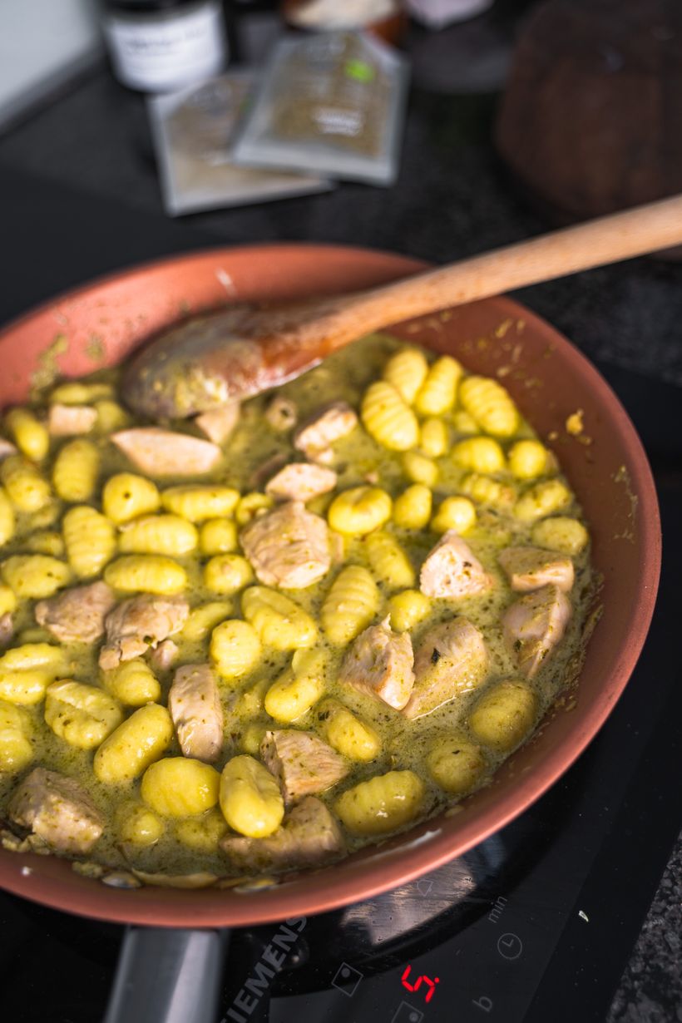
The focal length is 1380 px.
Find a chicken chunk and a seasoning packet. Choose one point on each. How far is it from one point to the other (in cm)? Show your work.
Chicken chunk: at (290, 841), depth ≈ 46.5 cm
Seasoning packet: at (210, 150), depth ≈ 76.5 cm
Difference in the image plane ≈ 31.7 cm
Depth difference = 76.5 - 46.5 = 30.0 cm
Distance = sqrt(difference in the image plane^2 + depth difference^2) = sqrt(31.7^2 + 30.0^2) = 43.6 cm
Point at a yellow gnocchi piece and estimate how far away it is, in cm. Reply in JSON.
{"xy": [382, 803], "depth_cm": 47.1}
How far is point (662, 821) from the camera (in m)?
0.492
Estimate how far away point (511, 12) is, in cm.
87.4
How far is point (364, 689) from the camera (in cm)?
50.7
